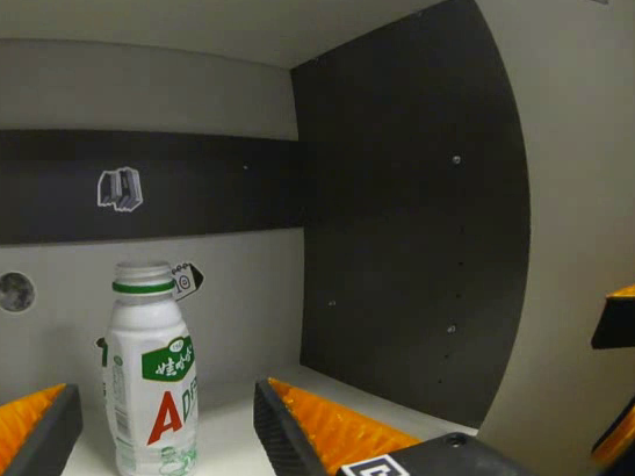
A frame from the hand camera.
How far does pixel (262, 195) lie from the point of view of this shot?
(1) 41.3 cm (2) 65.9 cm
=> 1
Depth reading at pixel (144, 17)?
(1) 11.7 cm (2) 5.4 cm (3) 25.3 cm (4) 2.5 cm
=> 3
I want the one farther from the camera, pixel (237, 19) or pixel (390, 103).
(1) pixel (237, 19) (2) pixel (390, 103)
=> 2
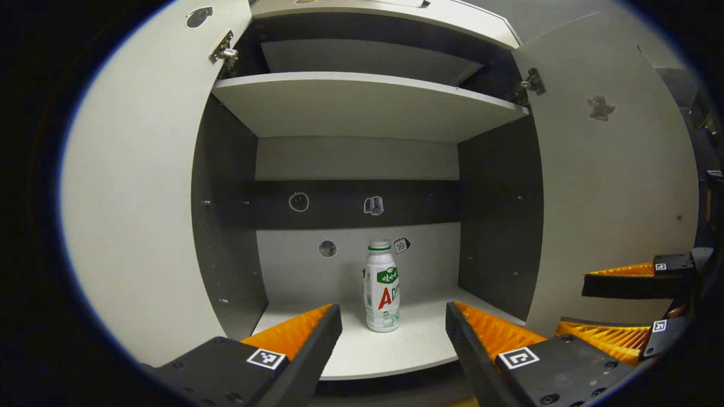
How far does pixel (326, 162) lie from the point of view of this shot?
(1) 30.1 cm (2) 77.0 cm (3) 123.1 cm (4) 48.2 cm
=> 4
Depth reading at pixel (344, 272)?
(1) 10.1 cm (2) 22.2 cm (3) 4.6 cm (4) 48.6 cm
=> 4
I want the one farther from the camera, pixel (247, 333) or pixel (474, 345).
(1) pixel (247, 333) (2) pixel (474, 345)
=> 1
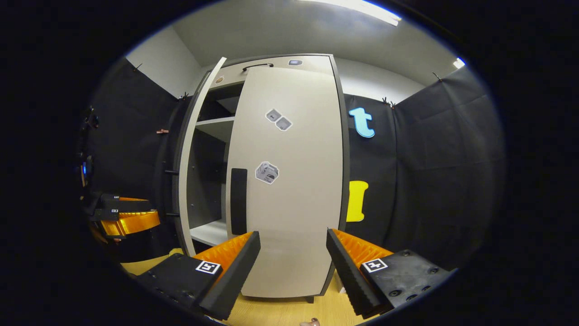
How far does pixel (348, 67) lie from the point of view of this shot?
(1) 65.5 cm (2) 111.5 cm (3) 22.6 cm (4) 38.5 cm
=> 2
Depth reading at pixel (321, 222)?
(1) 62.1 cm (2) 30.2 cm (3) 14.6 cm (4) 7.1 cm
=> 2
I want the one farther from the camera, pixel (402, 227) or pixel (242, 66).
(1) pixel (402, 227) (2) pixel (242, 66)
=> 1
